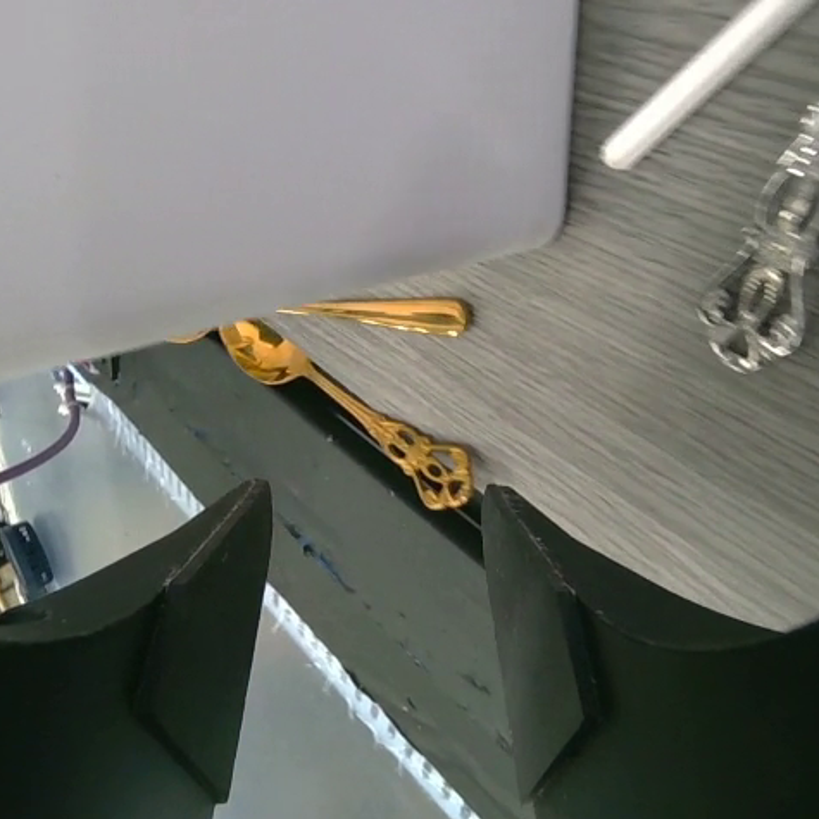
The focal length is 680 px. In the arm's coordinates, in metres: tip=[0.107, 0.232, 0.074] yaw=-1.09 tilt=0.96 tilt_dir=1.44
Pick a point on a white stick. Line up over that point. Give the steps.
White stick: at (750, 33)
Where the gripper would land: (543, 425)
Error right in the picture ≈ 0.040 m
Error up in the picture ≈ 0.091 m
Picture right, in the arm's axes = (cos(yaw), sin(yaw)) = (cos(-1.09), sin(-1.09)) = (0.462, -0.887)
Picture up, in the arm's axes = (-sin(yaw), cos(yaw)) = (0.887, 0.462)
Move = error right × picture right + error up × picture up = 0.040 × (0.462, -0.887) + 0.091 × (0.887, 0.462) = (0.099, 0.007) m
New position = tip + move = (0.107, 0.232) + (0.099, 0.007) = (0.206, 0.239) m
Distance to move = √(0.099² + 0.007²) = 0.099 m
Lined up already (within 0.02 m)? 0.099 ≥ 0.02, so no
